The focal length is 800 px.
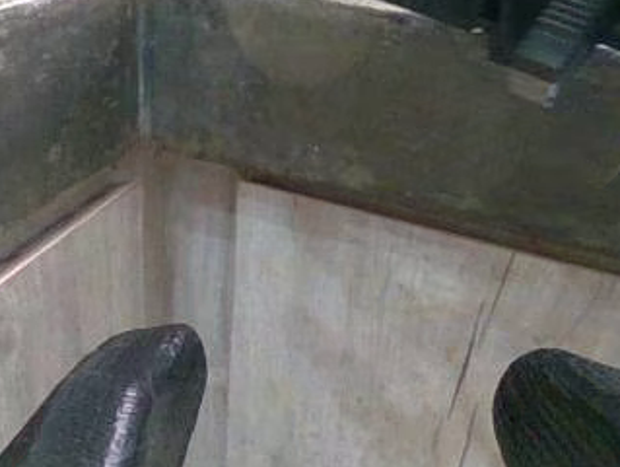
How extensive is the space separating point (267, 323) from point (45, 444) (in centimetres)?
34.0

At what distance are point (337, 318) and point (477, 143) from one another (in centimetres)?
12.6

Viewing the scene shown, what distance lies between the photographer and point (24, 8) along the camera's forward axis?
264mm

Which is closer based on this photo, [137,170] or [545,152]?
[545,152]

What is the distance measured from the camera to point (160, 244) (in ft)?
1.265

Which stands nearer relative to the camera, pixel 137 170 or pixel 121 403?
pixel 121 403

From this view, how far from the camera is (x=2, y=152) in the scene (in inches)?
10.56

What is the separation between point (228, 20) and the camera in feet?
1.050

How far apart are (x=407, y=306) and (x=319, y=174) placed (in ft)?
0.268

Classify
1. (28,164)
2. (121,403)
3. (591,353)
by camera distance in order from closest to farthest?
1. (121,403)
2. (28,164)
3. (591,353)

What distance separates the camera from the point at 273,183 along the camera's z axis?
354mm

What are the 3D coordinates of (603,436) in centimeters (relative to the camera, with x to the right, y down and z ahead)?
(2.9, 2.0, 7.8)

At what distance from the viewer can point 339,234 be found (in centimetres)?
36.4

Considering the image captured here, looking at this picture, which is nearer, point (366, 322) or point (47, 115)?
point (47, 115)

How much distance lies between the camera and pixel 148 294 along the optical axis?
0.396 meters

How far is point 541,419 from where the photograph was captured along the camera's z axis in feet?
0.305

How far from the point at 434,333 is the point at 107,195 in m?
0.165

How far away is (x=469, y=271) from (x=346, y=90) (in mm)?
98

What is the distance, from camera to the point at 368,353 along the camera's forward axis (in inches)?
15.73

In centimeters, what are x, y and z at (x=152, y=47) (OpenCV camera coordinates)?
(-6.6, -7.7, 33.6)

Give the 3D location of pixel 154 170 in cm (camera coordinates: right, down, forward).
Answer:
(-7.2, -2.9, 36.6)

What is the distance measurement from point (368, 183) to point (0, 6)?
15.4cm

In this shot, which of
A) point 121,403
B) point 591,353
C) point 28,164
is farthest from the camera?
point 591,353
